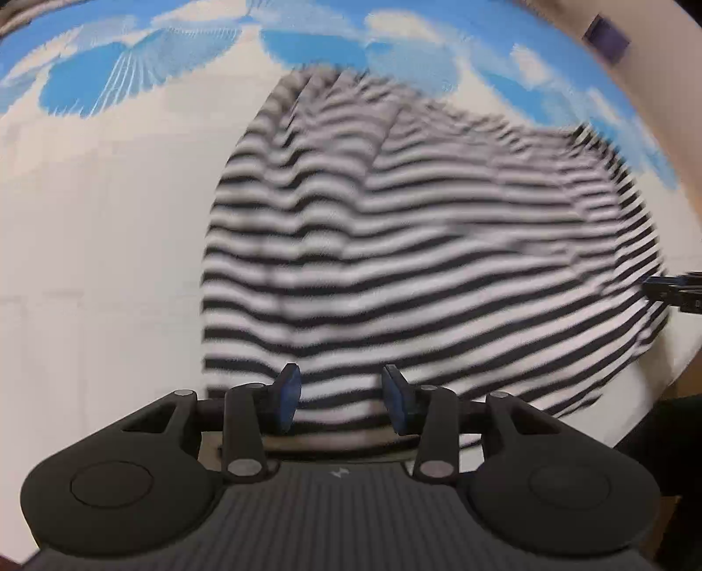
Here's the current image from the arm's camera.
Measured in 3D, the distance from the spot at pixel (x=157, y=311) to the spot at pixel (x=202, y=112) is 18.1 cm.
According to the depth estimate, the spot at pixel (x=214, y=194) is 20.9 cm from the camera.
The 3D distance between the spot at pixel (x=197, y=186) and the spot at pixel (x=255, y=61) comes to 18.6 cm.
